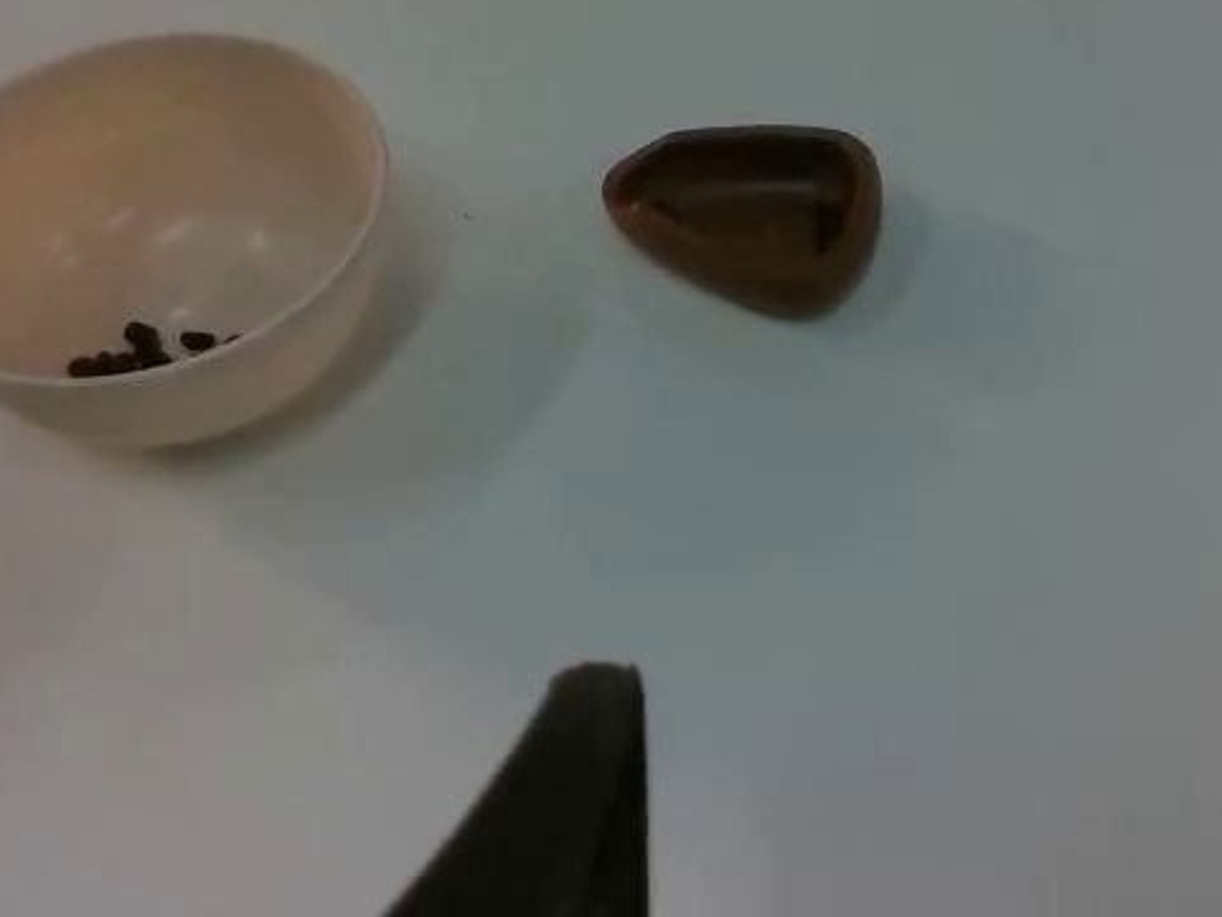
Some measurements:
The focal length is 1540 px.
For a two-finger grasp, how wide is the cup near (748, 214)? 0.09 m.
Depth estimate for the bowl near (151, 229), please. 0.52 m.
